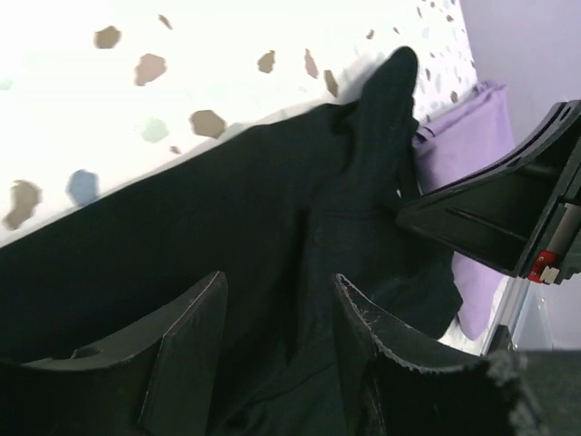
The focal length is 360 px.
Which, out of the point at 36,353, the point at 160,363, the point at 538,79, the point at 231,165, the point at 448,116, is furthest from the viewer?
the point at 538,79

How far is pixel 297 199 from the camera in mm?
206

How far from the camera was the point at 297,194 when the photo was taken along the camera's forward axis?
206mm

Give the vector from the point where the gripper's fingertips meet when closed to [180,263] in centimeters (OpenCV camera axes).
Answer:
(-4.7, -0.4, 2.1)

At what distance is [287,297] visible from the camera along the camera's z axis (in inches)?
7.94

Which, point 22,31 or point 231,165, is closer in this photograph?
point 22,31

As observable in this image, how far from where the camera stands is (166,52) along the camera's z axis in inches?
6.86

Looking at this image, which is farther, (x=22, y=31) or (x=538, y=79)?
(x=538, y=79)

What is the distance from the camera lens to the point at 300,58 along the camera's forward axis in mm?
239

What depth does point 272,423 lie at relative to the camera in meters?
0.210

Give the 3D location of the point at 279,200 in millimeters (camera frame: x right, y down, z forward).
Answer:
(-10, -12, 200)

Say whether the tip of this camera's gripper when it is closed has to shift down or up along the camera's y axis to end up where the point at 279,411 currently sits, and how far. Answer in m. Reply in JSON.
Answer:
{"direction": "down", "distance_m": 0.092}

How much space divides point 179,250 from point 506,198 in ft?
0.612

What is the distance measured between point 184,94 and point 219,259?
86 mm

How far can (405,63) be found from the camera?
0.271m

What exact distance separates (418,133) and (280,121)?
0.167 metres

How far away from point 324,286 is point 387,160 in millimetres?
113

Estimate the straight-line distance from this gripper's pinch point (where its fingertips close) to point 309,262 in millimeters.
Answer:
61

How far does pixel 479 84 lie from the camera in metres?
0.451

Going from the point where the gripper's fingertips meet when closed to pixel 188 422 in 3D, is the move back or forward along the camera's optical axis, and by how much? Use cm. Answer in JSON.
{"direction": "back", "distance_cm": 5.5}

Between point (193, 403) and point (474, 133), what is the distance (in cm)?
37.4

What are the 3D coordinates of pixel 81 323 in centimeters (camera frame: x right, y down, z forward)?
(-8.5, 4.1, 13.9)

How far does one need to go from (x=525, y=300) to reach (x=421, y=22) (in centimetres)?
46.8

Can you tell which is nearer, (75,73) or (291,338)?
(75,73)

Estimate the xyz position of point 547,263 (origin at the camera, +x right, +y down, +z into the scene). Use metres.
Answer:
(0.142, 0.024, 0.197)

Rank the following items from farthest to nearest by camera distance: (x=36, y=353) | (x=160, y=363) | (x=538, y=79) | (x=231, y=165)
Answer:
(x=538, y=79)
(x=231, y=165)
(x=36, y=353)
(x=160, y=363)

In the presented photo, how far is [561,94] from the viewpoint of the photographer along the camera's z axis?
1.499 ft
